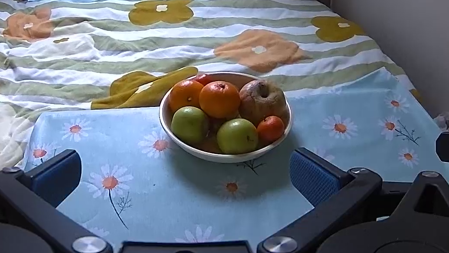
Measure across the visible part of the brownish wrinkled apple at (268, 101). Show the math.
Physical span ~ 6.9 cm
Endpoints: (239, 102), (285, 101)
Span in the image = sqrt((285 - 239)**2 + (102 - 101)**2) = 46 px
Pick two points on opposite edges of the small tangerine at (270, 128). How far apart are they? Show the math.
Physical span ~ 4.0 cm
Endpoints: (259, 138), (282, 120)
Span in the image = sqrt((282 - 259)**2 + (138 - 120)**2) = 29 px
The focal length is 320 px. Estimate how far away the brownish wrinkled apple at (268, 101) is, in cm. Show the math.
Distance from the camera = focal length * physical span / span in the image = 320 * 6.9 / 46 = 48.0 cm
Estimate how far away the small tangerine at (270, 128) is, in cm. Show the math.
Distance from the camera = focal length * physical span / span in the image = 320 * 4.0 / 29 = 44.1 cm
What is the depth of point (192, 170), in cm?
43.2
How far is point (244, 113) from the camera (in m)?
0.46
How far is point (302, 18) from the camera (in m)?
1.27
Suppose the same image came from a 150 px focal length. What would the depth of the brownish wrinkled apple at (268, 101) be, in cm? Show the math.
Distance from the camera = focal length * physical span / span in the image = 150 * 6.9 / 46 = 22.5 cm
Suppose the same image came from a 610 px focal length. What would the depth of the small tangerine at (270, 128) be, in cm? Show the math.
Distance from the camera = focal length * physical span / span in the image = 610 * 4.0 / 29 = 84.1 cm
